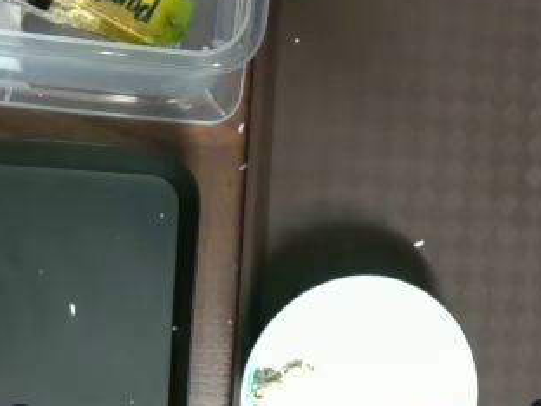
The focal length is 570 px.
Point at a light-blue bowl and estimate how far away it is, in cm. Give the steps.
Location: (366, 316)
Endpoints: (241, 398), (475, 398)
Apparent size = 475 - 241 = 234 px
Real size ≈ 12.0 cm
Distance = focal length × real size / apparent size = 570 × 12.0 / 234 = 29.2 cm
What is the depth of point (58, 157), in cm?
29.4
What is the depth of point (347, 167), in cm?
32.2
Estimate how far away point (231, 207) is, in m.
0.31
